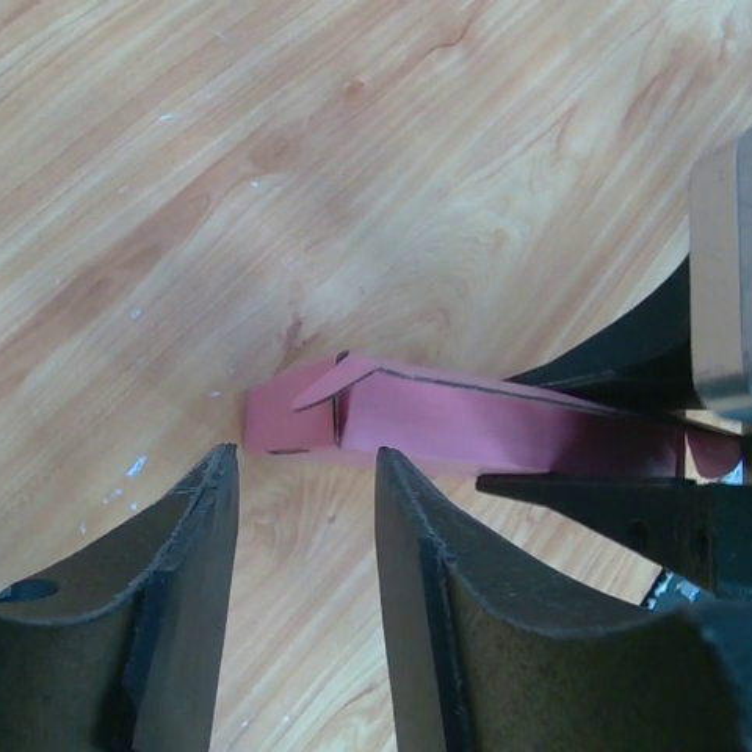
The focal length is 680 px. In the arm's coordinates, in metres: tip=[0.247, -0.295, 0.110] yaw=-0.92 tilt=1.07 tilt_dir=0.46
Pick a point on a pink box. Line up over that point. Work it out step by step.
Pink box: pixel (342, 406)
Spot straight below the gripper: (209, 468)
Error right in the image: about 0.018 m
Error up in the image: about 0.015 m
Image right, in the arm's axes = (cos(yaw), sin(yaw)) = (cos(-0.92), sin(-0.92)) = (0.606, -0.796)
Image up, in the arm's axes = (-sin(yaw), cos(yaw)) = (0.796, 0.606)
Move = error right * image right + error up * image up = 0.018 * (0.606, -0.796) + 0.015 * (0.796, 0.606) = (0.023, -0.005) m
Goal = tip + move = (0.247, -0.295) + (0.023, -0.005) = (0.270, -0.300) m
Length of the move = sqrt(0.023^2 + (-0.005)^2) = 0.024 m
Already lined up (within 0.02 m)? 0.024 >= 0.02, so no
